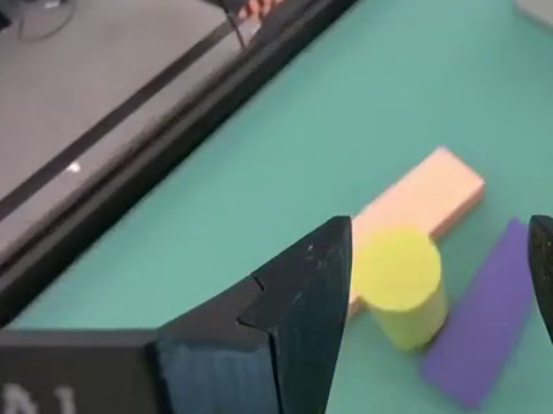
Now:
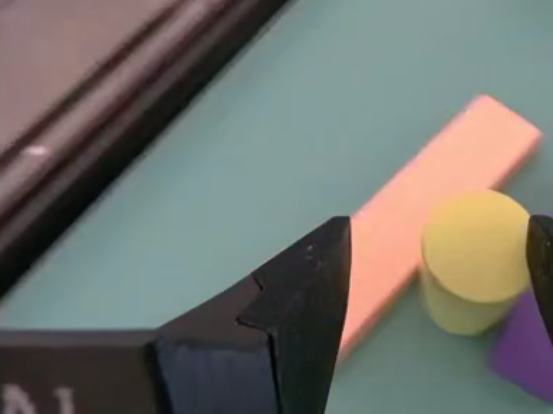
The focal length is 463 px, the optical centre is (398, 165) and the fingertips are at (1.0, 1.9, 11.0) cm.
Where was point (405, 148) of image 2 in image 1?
[375, 184]
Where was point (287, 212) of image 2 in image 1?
[271, 235]
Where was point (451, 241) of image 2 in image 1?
[384, 274]
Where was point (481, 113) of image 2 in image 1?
[434, 163]
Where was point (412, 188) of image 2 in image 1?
[374, 221]
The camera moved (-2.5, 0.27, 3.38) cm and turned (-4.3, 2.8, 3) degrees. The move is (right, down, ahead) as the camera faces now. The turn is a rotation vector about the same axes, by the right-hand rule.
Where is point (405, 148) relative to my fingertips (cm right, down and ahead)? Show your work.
In image 1: (375, 184)
Lens distortion: small
With the camera's turn undone = (375, 184) rotated by (4.3, -2.8, -3) degrees = (352, 151)
Parallax in x = 352 - 405 = -53 px
Pixels from centre = 352 - 398 = -46 px
Depth = (focal length * move right - pixels from centre * move ahead) / parallax = (463 * (-2.5) - (-46) * 3.38) / (-53) = (-1157.5 - (-155.48)) / (-53) = -1002.02 / (-53) = 18.9 cm
Right of the camera = (x - centre x) * depth / focal length = (405 - 398) * 18.9 / 463 = 0.3 cm
Down from the camera = (y - centre y) * depth / focal length = (148 - 165) * 18.9 / 463 = -0.7 cm
Offset = (right, down, depth) - fingertips = (0.3, -0.7, 18.9) - (1.0, 1.9, 11.0) = (-0.7, -2.6, 7.9) cm
Between the fingers? no
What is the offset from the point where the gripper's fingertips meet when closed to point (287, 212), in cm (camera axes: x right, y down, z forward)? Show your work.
In image 1: (271, 235)
Lens distortion: small
With the camera's turn undone = (271, 235) rotated by (4.3, -2.8, -3) degrees = (251, 208)
Parallax in x = 251 - 287 = -36 px
Pixels from centre = 251 - 398 = -147 px
Depth = (focal length * move right - pixels from centre * move ahead) / parallax = (463 * (-2.5) - (-147) * 3.38) / (-36) = (-1157.5 - (-496.86)) / (-36) = -660.64 / (-36) = 18.4 cm
Right of the camera = (x - centre x) * depth / focal length = (287 - 398) * 18.4 / 463 = -4.4 cm
Down from the camera = (y - centre y) * depth / focal length = (212 - 165) * 18.4 / 463 = 1.9 cm
Offset = (right, down, depth) - fingertips = (-4.4, 1.9, 18.4) - (1.0, 1.9, 11.0) = (-5.4, 0.0, 7.4) cm
Between the fingers? no
